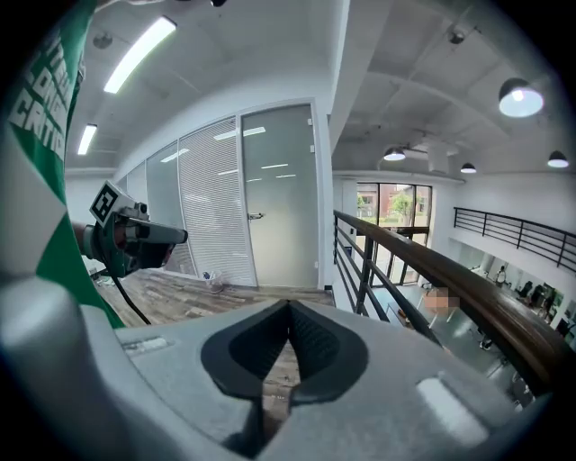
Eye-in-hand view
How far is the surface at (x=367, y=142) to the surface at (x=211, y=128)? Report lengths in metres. 4.191 m
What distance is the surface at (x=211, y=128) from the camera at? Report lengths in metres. 1.429 m
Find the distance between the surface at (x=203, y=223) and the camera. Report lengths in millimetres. 1735 mm
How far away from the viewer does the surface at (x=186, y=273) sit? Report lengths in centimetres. 201.7 cm
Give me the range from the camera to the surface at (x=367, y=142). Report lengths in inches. 134.9 in
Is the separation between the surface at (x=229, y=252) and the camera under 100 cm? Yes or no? no
